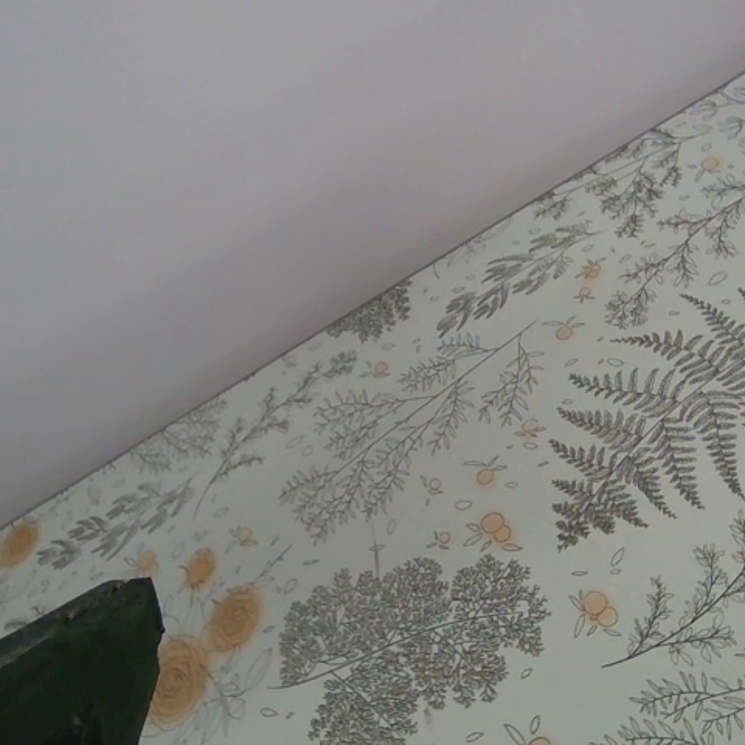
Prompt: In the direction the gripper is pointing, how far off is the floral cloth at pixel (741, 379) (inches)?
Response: 8.4

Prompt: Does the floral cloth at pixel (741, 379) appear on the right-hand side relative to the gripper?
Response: Yes

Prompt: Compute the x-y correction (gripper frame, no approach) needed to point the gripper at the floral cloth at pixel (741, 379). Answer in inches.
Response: 5.0 to the right / 2.6 down

